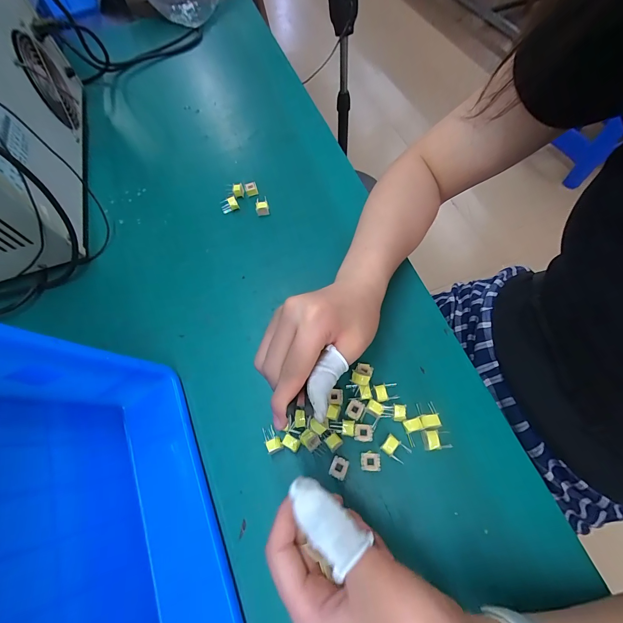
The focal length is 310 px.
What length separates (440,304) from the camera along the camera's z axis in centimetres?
49.0

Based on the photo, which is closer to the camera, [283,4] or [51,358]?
[51,358]

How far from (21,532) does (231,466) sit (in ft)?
0.469

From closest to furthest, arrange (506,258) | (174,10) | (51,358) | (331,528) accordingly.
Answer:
(331,528)
(51,358)
(174,10)
(506,258)

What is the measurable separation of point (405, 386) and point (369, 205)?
0.658 feet

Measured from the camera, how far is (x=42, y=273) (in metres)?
0.398

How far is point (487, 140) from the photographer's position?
287 mm

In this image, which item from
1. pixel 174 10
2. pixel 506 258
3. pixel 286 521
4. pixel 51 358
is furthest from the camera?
pixel 506 258

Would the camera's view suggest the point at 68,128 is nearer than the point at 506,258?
Yes

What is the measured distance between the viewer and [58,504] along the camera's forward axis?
21.6cm

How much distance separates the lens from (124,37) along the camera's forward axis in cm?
69.1

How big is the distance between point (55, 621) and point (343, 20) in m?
1.140

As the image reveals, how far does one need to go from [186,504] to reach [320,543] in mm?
159

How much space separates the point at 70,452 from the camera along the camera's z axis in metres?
0.244

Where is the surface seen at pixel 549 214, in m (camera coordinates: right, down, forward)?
(0.812, -0.331, 1.047)

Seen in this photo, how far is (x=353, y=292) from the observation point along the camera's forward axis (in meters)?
0.250

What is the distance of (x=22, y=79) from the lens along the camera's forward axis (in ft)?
1.323

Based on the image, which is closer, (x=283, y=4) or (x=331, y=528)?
(x=331, y=528)

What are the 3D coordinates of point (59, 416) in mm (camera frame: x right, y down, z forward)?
(-208, 87, 253)

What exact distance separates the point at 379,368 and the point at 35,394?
289 millimetres

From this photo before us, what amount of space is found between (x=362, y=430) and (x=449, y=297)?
30.5 centimetres

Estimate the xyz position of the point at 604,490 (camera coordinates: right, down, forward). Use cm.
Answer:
(31.4, 19.2, 32.9)

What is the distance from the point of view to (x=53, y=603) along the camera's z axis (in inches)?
7.29
